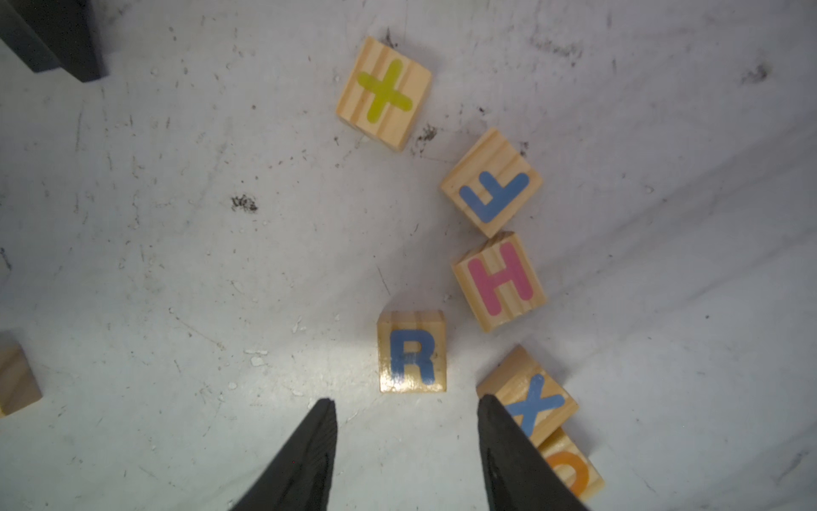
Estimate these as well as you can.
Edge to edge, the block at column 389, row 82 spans 3.0 cm.
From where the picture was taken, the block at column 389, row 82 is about 11.1 cm away.
